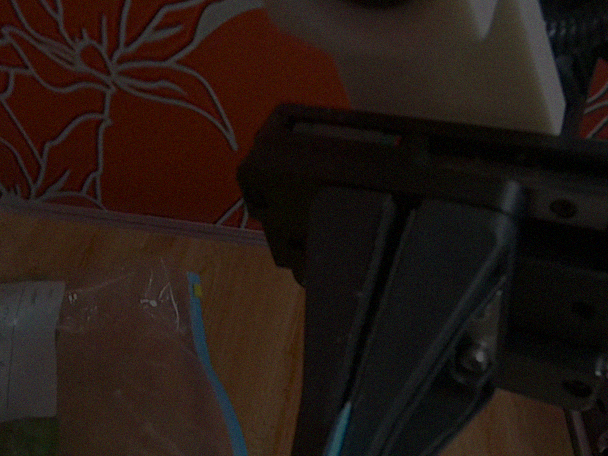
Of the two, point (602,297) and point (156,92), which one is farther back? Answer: Point (156,92)
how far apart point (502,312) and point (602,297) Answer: 24 mm
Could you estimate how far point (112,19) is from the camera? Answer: 647 mm
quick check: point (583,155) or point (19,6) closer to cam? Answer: Point (583,155)
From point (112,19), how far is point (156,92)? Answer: 83 mm
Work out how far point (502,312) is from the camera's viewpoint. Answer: 143 mm
